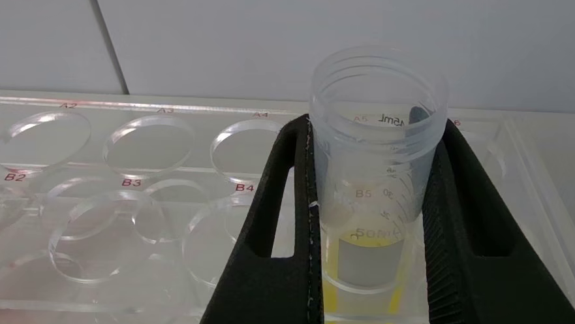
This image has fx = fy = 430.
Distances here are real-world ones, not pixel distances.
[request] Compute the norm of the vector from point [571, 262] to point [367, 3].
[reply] Roughly 6.6 inches in a straight line.
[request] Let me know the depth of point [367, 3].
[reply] I'd estimate 9.1 inches.
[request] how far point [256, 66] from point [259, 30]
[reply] I get 1.0 inches.
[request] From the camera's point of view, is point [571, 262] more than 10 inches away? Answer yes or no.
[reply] no
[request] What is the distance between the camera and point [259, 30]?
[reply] That's 9.8 inches.
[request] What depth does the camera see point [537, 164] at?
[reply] The depth is 9.3 inches.
